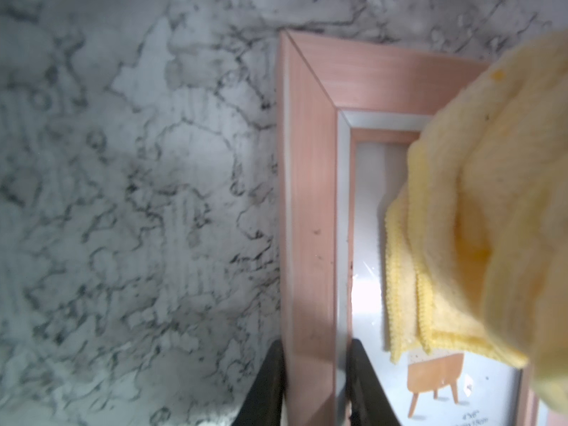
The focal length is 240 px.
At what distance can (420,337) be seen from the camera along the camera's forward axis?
0.290ft

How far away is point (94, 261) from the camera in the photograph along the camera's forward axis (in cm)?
8.3

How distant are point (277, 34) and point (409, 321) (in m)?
0.108

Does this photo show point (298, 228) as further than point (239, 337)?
No

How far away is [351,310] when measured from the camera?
0.275ft

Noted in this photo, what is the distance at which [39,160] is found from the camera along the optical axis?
0.255ft

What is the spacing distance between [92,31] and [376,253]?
11.1 cm

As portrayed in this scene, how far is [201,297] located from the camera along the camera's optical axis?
0.088m

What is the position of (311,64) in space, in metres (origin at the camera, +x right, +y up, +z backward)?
(0.008, 0.040, -0.068)

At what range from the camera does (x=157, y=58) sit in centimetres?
7.7

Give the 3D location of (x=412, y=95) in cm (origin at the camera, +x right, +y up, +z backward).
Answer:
(4.1, 3.5, -7.2)

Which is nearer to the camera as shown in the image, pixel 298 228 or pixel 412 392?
pixel 298 228

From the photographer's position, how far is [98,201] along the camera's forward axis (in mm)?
81

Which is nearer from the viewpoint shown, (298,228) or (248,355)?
(298,228)

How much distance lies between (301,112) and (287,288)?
0.159 ft

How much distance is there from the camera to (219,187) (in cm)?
8.4

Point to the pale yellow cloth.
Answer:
(496, 220)
